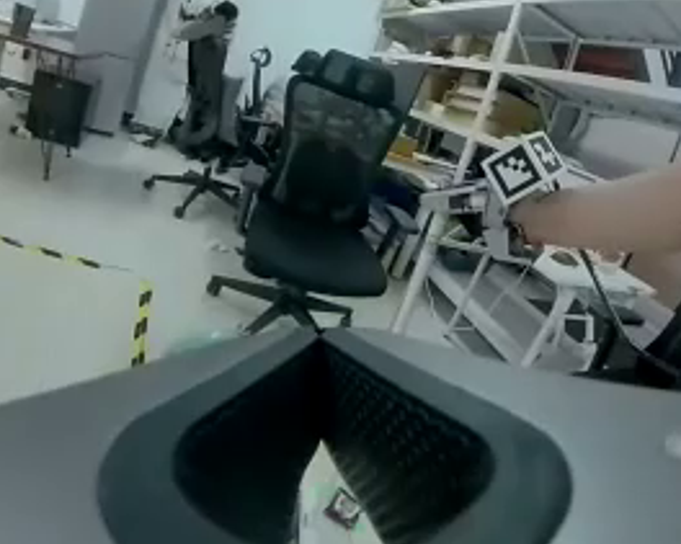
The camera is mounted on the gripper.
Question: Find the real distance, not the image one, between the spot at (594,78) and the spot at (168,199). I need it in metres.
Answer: 2.46 m

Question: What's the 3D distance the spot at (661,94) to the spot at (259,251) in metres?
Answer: 1.71 m

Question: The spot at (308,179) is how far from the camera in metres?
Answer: 1.60 m

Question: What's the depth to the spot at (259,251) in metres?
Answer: 1.24 m

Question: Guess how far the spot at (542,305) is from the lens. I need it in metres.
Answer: 2.36 m

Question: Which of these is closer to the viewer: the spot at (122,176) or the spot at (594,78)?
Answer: the spot at (594,78)

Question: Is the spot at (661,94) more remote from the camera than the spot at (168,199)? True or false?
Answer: false

